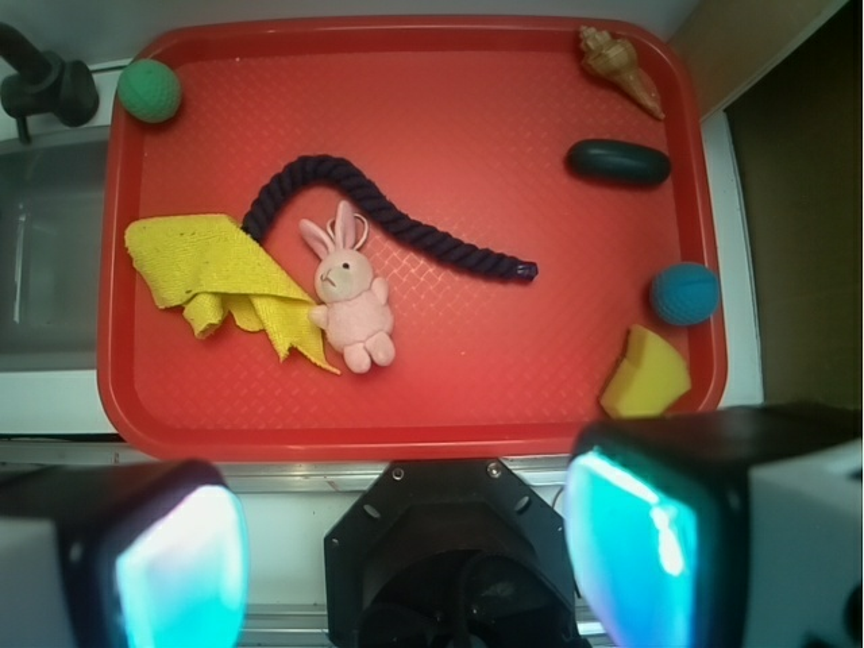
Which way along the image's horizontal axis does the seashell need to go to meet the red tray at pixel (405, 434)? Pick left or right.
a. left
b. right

a

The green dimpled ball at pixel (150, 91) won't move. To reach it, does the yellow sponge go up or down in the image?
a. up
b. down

a

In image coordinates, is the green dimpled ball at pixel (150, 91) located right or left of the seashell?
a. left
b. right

a

